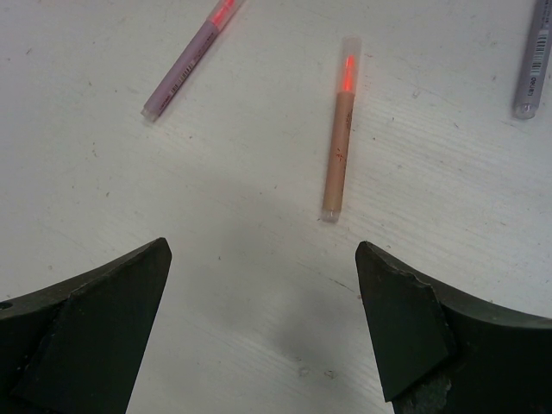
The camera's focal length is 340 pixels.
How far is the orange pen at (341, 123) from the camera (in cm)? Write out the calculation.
Actual size: about 12.6 cm
Opposite edges: (330, 222), (352, 37)
Size in the image = sqrt((352 - 330)^2 + (222 - 37)^2) = 186 px
Depth = focal length * actual size / size in the image = 340 * 12.6 / 186 = 23.0 cm
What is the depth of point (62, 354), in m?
0.077
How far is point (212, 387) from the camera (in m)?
0.207
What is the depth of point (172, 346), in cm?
21.5
